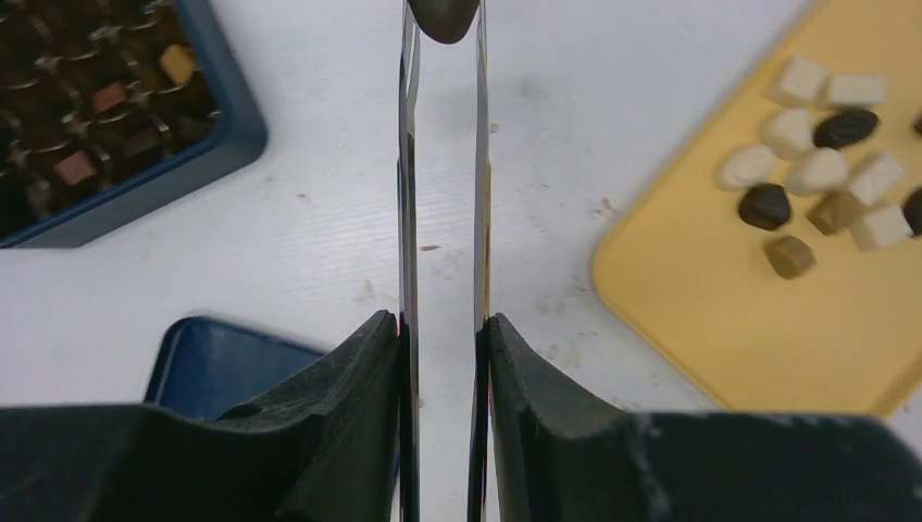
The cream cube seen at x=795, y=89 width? Approx. 27 millimetres
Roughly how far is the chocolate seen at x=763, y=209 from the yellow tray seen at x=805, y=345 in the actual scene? Approx. 101 millimetres
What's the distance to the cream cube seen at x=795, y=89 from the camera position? Approx. 299 millimetres
